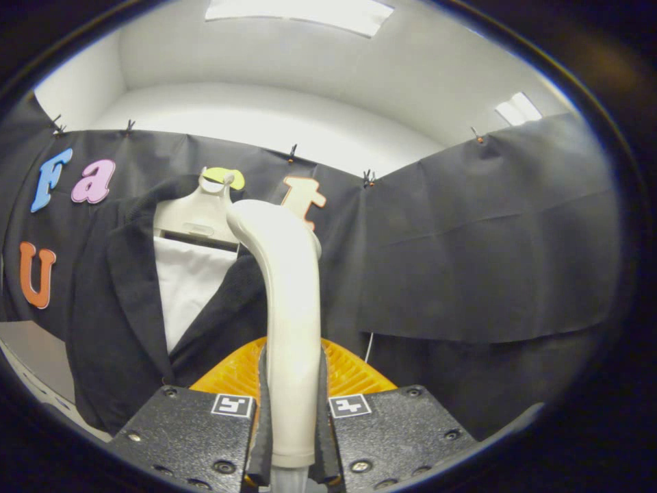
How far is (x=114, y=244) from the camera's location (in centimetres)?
17.4

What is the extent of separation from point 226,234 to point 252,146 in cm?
70.7

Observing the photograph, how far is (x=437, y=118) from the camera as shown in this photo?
4.347 feet

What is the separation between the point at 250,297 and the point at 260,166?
0.73m

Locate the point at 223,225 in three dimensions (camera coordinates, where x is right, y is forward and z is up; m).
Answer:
(-0.147, 0.285, 0.035)

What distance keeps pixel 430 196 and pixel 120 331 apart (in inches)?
33.12

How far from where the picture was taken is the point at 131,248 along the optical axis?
187mm

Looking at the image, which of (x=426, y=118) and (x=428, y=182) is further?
(x=426, y=118)

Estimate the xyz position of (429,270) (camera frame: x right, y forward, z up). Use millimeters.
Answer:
(309, 617, -79)

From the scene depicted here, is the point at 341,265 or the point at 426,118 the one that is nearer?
the point at 341,265

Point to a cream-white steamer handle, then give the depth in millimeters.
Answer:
(291, 329), 109 millimeters

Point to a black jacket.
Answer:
[120, 329]

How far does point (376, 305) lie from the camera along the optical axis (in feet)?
2.47

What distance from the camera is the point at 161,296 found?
201 millimetres

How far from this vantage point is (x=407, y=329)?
616mm

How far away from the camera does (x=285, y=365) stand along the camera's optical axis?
96 millimetres

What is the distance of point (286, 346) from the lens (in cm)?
10.3

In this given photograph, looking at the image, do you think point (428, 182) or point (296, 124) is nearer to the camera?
point (428, 182)

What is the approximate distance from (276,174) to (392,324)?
0.76 meters

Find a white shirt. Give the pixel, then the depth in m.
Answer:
[188, 287], 0.222 m

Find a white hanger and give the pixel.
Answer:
(198, 216)
